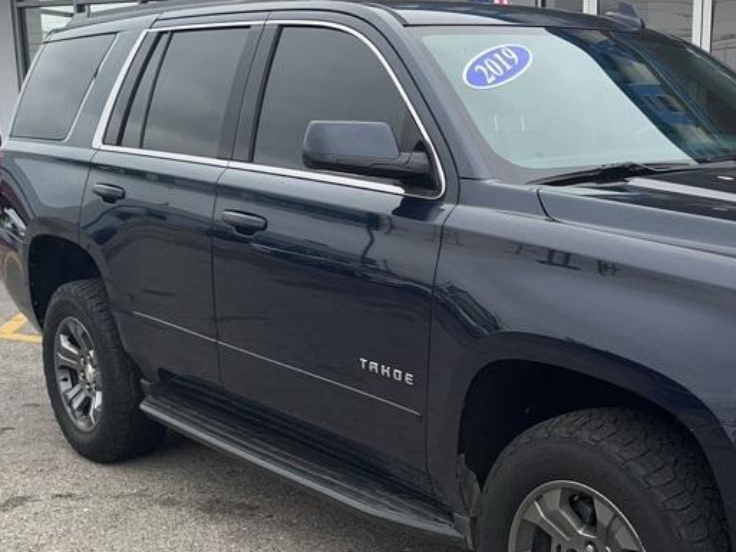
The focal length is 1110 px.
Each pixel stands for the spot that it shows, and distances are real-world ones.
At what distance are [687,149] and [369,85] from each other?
1.05 meters

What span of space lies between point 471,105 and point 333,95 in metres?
0.60

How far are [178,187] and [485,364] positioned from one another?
1837 mm

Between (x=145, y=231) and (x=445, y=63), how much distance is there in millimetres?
1611

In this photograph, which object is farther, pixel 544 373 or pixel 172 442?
pixel 172 442

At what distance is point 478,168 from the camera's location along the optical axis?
323cm

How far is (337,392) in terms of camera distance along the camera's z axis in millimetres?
3608

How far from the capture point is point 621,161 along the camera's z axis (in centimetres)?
336

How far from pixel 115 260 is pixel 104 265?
12 centimetres

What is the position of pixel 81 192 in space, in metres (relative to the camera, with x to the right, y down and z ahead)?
(-1.23, -0.35, 5.07)

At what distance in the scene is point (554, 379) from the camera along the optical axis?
3031mm

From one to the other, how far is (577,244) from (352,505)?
1.23m

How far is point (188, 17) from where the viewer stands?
4.73 meters

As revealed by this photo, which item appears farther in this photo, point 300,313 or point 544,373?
point 300,313

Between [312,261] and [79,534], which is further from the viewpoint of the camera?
[79,534]

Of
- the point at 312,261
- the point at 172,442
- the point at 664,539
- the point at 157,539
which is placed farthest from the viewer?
the point at 172,442

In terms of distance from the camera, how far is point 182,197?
436 centimetres

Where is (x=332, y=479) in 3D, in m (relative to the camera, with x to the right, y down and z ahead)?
(-0.12, 0.69, 3.75)

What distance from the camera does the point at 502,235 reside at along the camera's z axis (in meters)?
3.00

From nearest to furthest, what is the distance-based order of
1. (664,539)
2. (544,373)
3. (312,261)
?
1. (664,539)
2. (544,373)
3. (312,261)

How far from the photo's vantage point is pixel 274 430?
4100 mm

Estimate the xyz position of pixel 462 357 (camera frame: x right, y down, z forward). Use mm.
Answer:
(263, 227, 3062)

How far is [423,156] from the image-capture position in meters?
3.32
